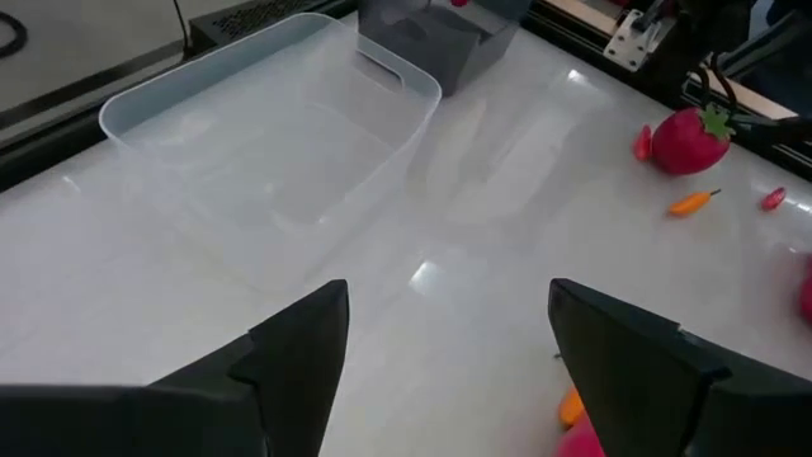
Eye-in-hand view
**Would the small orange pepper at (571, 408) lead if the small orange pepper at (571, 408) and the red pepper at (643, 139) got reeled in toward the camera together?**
Yes

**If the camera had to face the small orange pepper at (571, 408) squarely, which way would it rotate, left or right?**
Right

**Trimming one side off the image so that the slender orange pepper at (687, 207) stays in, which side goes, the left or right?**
Left

